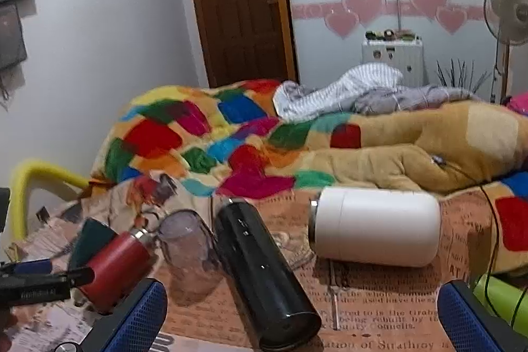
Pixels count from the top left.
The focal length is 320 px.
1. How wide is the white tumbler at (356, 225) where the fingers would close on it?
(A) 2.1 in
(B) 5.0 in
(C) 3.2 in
(C)
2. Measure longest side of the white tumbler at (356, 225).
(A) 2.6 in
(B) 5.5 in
(B)
